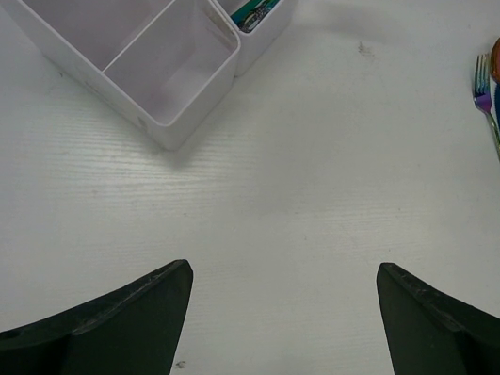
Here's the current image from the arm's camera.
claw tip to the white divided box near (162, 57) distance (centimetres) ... 23
